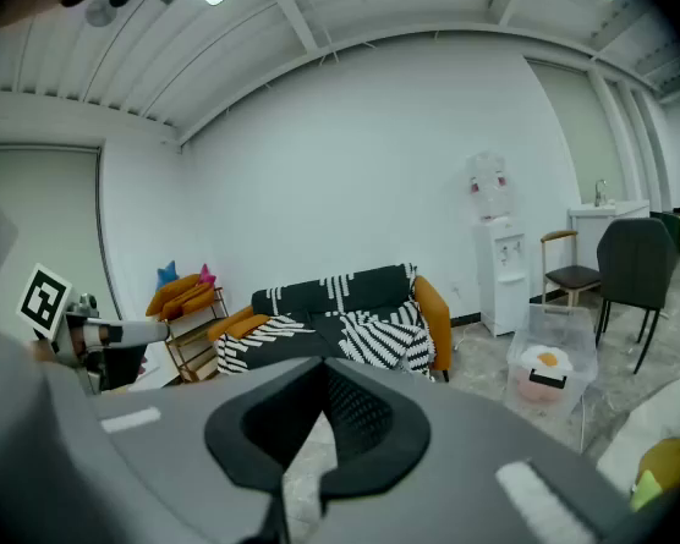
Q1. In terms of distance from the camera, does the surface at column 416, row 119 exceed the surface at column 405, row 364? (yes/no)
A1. Yes

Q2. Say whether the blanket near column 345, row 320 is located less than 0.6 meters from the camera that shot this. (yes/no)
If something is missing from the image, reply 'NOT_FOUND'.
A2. No

